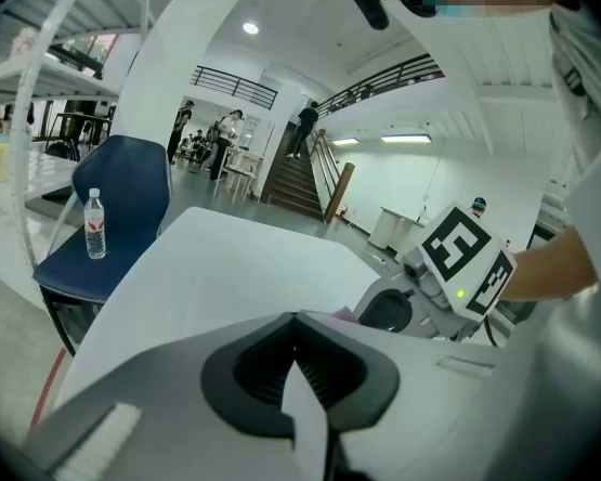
Given 1.4 meters, is pixel 326,198 nearer the camera than that? No.
What depth would a depth sensor at the camera report for pixel 379,219? Report lengths in meters. Digits only. 2.90
What's the camera's distance to pixel 376,172? Report lengths in meters. Digits only. 3.38
Relative to the camera, is pixel 285,184 nearer than pixel 221,93? Yes.
What's the distance from my viewpoint to pixel 369,111? Report lengths in meters. Digits only. 2.63
I want to know how far pixel 289,109 is from the camera. Report lengths in meters. Digits only. 2.32
how far is it pixel 376,172 to pixel 326,198
Report lengths in meters. Digits only. 1.34
